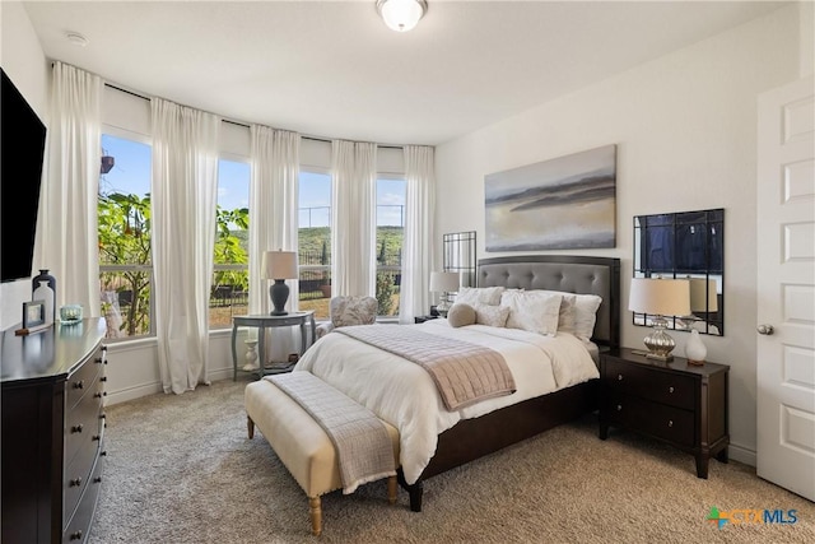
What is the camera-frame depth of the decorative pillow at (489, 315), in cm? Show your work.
Edges: (474, 308), (509, 311)
Physical size across the view ≈ 32.9 cm
Apparent size = sqrt((509 - 474)^2 + (311 - 308)^2) = 35 px
Focal length ≈ 390 px
Depth = focal length * physical size / apparent size = 390 * 32.9 / 35 = 366.6 cm
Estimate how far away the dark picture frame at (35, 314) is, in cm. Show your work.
Edges: (33, 300), (33, 327)
Physical size across the view ≈ 15.0 cm
Apparent size = 327 - 300 = 27 px
Depth = focal length * physical size / apparent size = 390 * 15.0 / 27 = 216.7 cm
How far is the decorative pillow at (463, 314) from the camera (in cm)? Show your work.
Edges: (447, 315), (476, 315)
Physical size across the view ≈ 28.0 cm
Apparent size = 476 - 447 = 29 px
Depth = focal length * physical size / apparent size = 390 * 28.0 / 29 = 376.6 cm
